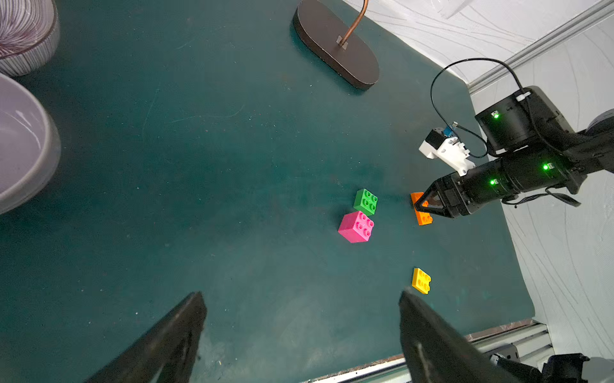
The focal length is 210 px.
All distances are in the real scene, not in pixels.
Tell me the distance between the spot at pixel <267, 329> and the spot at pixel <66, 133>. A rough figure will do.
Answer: 290 millimeters
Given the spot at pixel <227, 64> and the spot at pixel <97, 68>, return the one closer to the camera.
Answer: the spot at pixel <97, 68>
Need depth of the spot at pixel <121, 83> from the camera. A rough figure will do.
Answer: 252 millimeters
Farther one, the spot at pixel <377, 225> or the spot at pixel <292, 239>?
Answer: the spot at pixel <377, 225>
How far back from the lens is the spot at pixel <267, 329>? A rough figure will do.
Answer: 254 millimeters
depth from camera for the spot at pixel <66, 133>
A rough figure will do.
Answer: 217 millimeters
